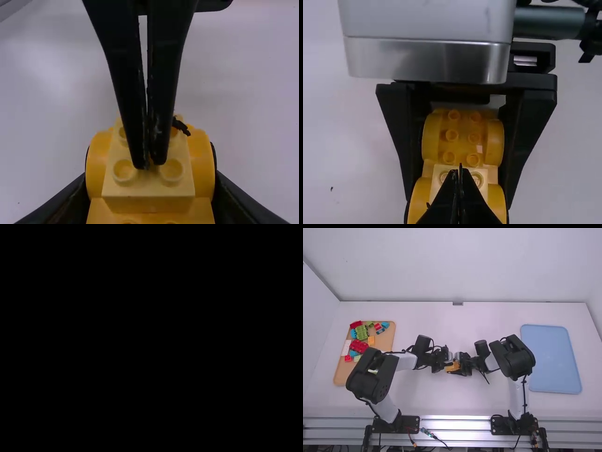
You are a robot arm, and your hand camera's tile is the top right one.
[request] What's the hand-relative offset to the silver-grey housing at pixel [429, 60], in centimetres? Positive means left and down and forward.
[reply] (0.8, -6.4, -1.8)
